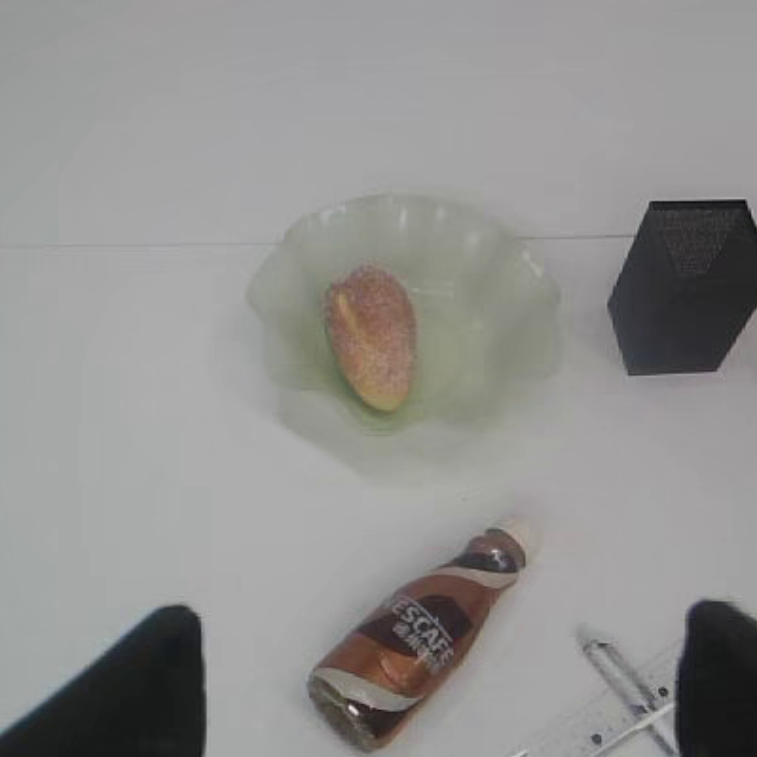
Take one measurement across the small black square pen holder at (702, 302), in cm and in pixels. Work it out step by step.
Real size: about 12.4 cm
Edges: (690, 202), (694, 371)
Size in the image = sqrt((694 - 690)^2 + (371 - 202)^2) = 169 px
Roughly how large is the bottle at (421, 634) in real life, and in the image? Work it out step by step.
Real size: about 16.2 cm
Edges: (332, 724), (526, 529)
Size in the image = sqrt((526 - 332)^2 + (724 - 529)^2) = 275 px
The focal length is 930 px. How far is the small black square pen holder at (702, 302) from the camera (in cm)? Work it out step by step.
Distance from the camera = focal length * real size / size in the image = 930 * 12.4 / 169 = 68.2 cm
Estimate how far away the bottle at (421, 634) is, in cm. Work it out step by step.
Distance from the camera = focal length * real size / size in the image = 930 * 16.2 / 275 = 54.8 cm
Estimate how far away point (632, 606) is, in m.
0.598
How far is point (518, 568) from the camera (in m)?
0.566
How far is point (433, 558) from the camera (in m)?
0.602
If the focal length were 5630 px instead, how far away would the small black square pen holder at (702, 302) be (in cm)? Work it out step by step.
Distance from the camera = focal length * real size / size in the image = 5630 * 12.4 / 169 = 413.1 cm
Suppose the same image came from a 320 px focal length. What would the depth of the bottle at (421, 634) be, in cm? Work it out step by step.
Distance from the camera = focal length * real size / size in the image = 320 * 16.2 / 275 = 18.9 cm
